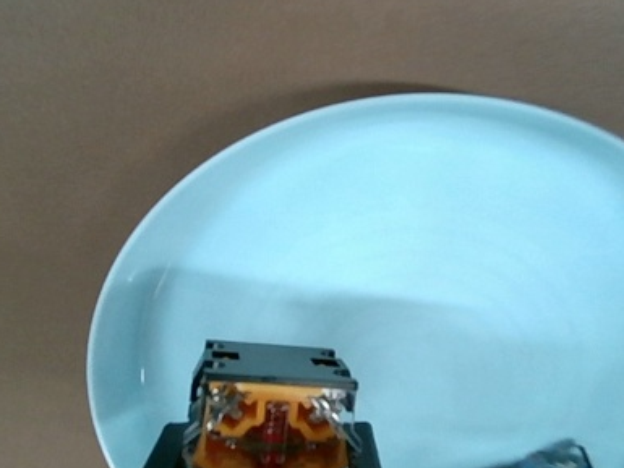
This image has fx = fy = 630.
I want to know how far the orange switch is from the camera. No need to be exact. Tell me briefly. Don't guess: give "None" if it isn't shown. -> Looking through the camera, the orange switch is about 134 millimeters away.
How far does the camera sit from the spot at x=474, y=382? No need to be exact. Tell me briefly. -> The depth of the spot at x=474, y=382 is 191 millimeters.
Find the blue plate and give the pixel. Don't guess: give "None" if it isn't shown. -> x=433, y=280
